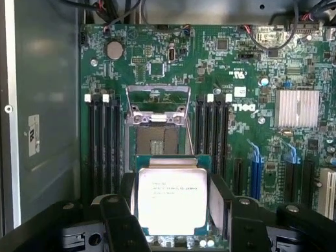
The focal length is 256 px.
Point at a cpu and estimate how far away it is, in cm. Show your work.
Location: (171, 199)
Edge pixels: (170, 157), (170, 234)
Span in the image = 234 - 157 = 77 px
Real span ≈ 4.3 cm
Depth = focal length × real span / span in the image = 256 × 4.3 / 77 = 14.3 cm
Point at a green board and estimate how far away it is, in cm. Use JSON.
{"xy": [281, 54], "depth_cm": 28.6}
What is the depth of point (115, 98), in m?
0.30
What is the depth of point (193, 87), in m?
0.29
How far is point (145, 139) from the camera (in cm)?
29.2
